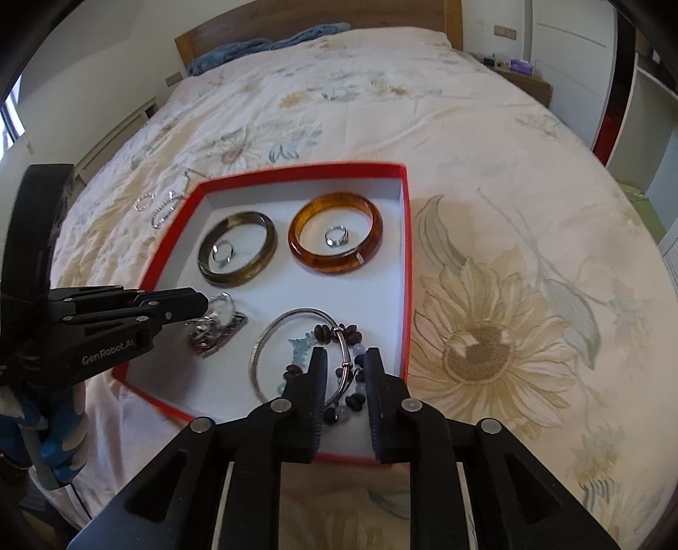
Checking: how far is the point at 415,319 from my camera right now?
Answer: 16.4 centimetres
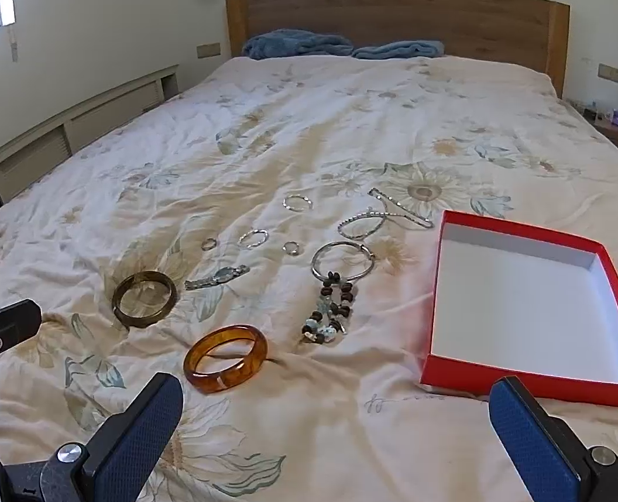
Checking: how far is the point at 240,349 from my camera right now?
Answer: 30.2 centimetres
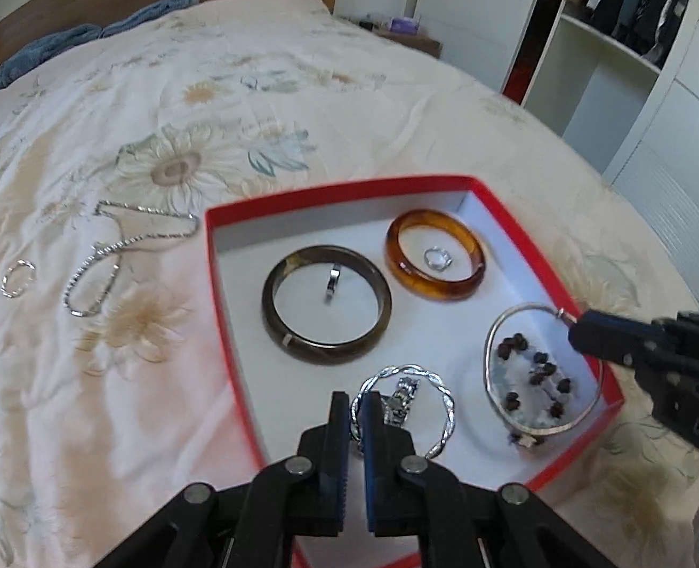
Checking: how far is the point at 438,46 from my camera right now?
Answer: 136.4 centimetres
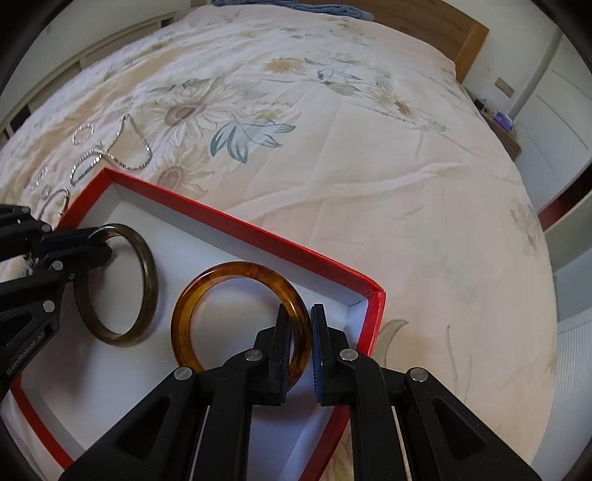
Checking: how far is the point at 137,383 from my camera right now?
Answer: 9.4 centimetres
